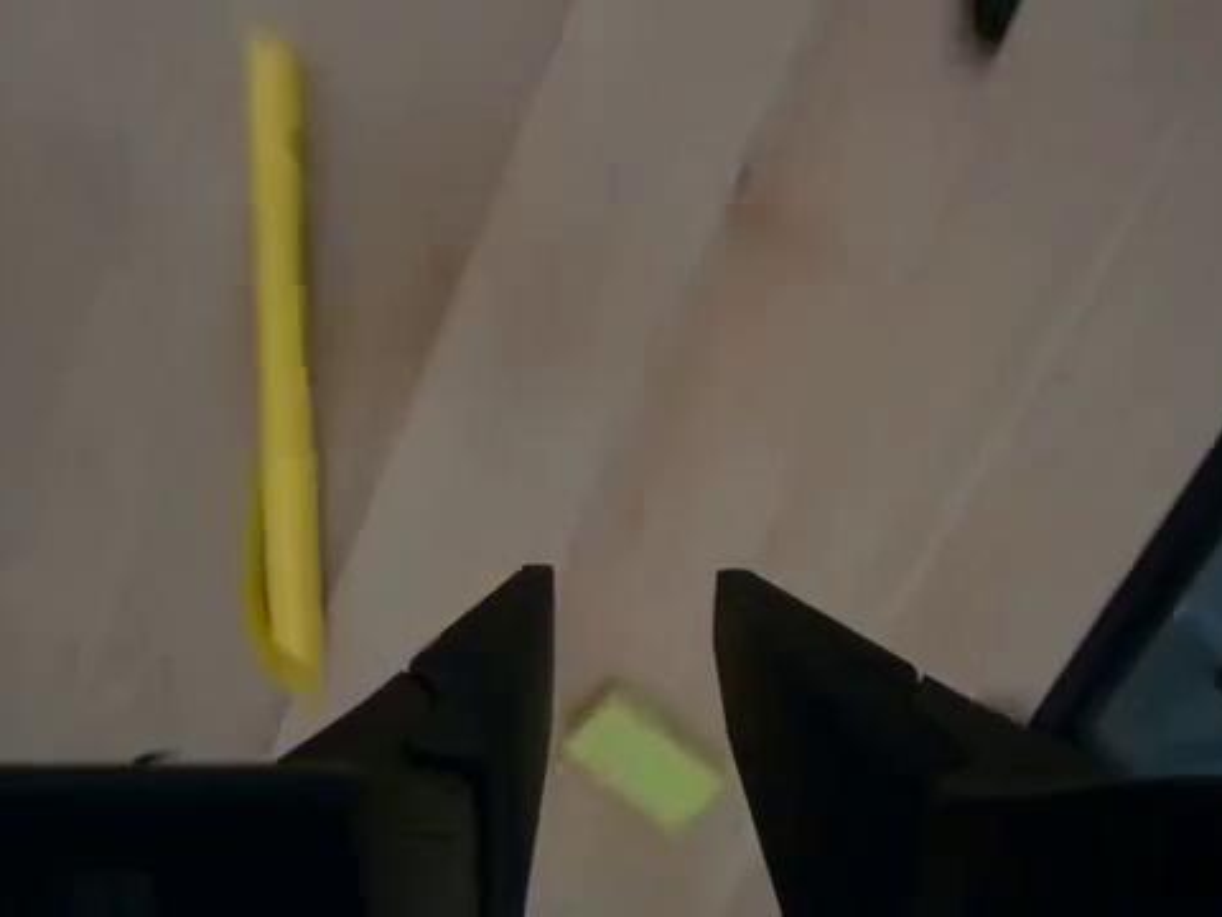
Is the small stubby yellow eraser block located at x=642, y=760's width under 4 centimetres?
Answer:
Yep.
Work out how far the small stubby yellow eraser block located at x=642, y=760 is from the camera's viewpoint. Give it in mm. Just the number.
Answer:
223
